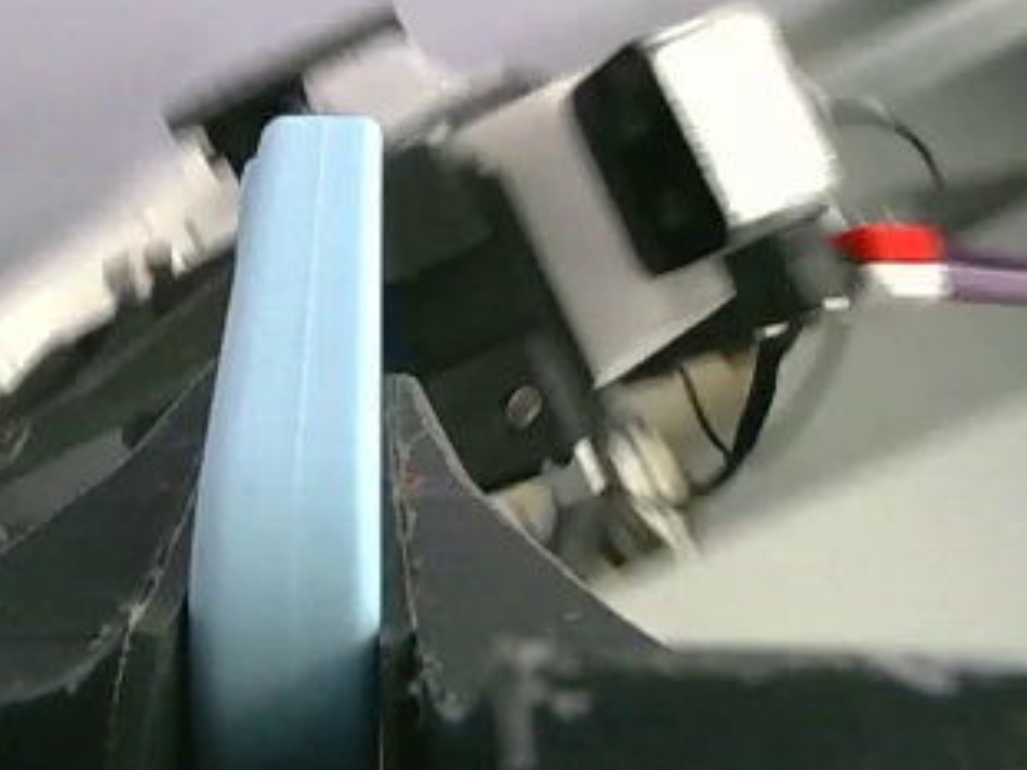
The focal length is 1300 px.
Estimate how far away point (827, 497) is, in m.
2.553
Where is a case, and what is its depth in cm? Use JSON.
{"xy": [305, 236], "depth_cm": 11.3}
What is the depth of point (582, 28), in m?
0.866
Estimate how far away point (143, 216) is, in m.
0.581
